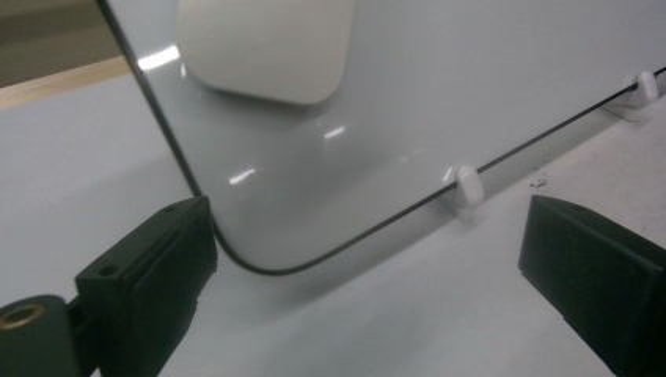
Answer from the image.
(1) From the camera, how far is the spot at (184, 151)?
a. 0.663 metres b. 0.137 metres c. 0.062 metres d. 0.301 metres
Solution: b. 0.137 metres
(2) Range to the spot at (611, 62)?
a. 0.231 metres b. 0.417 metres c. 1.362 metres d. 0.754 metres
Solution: a. 0.231 metres
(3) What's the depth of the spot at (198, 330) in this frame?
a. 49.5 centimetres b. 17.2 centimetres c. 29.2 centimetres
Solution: b. 17.2 centimetres
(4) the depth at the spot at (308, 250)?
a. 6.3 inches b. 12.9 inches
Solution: a. 6.3 inches
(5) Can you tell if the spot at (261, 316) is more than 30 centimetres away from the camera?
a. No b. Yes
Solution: a. No
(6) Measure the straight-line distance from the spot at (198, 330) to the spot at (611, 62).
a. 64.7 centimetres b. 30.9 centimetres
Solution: b. 30.9 centimetres
